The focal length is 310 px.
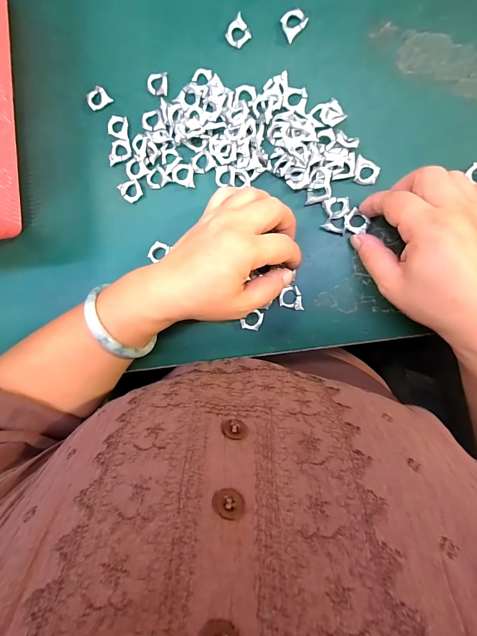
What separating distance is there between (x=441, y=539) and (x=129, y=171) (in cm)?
32.8

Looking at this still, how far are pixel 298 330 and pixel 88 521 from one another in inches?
7.89

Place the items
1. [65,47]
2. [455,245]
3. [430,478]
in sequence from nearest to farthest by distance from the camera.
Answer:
1. [430,478]
2. [455,245]
3. [65,47]

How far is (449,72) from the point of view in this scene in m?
0.247

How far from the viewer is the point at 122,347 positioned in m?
0.231

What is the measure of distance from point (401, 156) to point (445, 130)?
0.038 meters

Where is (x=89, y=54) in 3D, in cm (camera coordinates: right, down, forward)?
(-14.3, -25.2, 26.8)

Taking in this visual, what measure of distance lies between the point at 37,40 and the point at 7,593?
1.382 feet

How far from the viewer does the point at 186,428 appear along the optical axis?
0.575ft

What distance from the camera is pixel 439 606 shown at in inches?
5.12

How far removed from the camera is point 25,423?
223 mm

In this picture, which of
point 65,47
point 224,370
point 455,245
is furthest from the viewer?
point 65,47

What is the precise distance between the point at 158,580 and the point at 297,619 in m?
0.056

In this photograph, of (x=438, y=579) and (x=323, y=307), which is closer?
(x=438, y=579)

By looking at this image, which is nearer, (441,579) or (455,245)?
(441,579)

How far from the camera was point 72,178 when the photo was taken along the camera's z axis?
0.928ft

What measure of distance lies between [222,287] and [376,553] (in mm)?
159

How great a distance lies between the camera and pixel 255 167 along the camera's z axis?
0.845ft

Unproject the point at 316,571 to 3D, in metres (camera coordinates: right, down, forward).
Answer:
(0.032, 0.106, 0.137)

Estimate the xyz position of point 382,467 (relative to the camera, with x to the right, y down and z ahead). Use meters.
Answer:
(0.071, 0.074, 0.164)

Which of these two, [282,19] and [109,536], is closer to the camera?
[109,536]

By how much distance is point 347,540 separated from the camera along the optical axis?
0.473 ft

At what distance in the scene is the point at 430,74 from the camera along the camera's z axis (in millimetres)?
248
